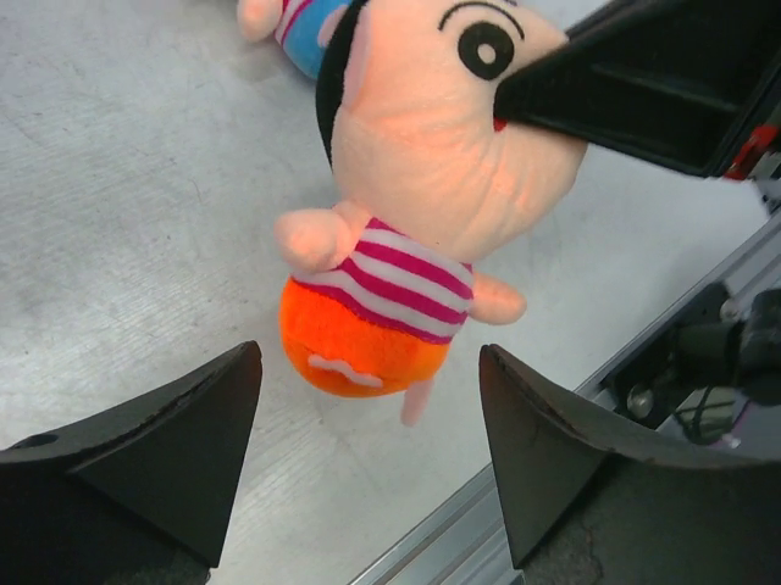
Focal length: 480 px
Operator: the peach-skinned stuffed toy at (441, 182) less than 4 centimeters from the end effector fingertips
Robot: no
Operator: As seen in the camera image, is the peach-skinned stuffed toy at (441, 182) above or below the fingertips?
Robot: above
